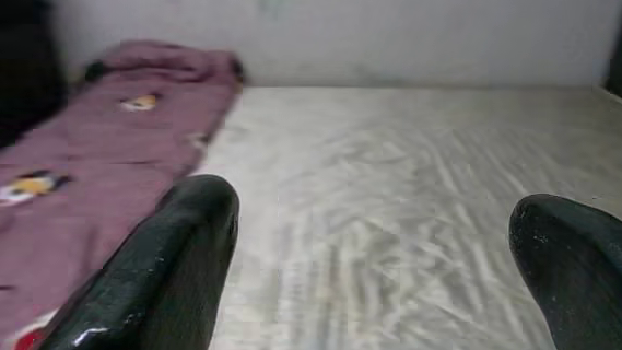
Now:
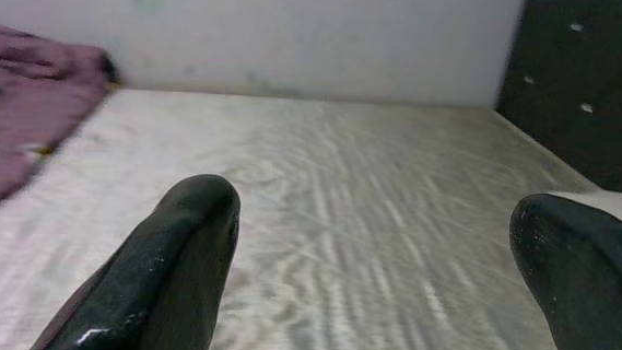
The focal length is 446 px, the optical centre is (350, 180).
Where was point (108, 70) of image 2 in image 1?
[238, 71]
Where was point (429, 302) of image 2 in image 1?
hidden
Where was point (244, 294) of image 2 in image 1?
[396, 251]
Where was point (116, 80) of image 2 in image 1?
[244, 79]
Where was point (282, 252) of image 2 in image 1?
[421, 217]
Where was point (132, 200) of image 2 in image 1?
[283, 177]
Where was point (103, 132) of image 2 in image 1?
[242, 124]
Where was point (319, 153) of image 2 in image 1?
[435, 134]
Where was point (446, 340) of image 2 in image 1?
hidden
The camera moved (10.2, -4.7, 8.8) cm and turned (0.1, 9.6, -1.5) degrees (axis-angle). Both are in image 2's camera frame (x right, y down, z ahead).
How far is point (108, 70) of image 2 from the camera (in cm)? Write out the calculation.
Same point in image 1: (238, 71)
Lens distortion: small
With the camera's turn undone = (238, 71) rotated by (-0.1, -9.6, 1.5) degrees = (157, 61)
Disparity in x = 157 - 108 = 49 px
Pixels from centre = 157 - 350 = -193 px
Depth = (focal length · move right - pixels from centre · move ahead) / disparity = (446 · 10.2 - (-193) · 8.8) / 49 = (4549.2 - (-1698.4)) / 49 = 6247.6 / 49 = 127.5 cm
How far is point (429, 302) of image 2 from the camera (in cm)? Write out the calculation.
Same point in image 1: hidden, so can't triangulate
Depth ≈ 67.6 cm
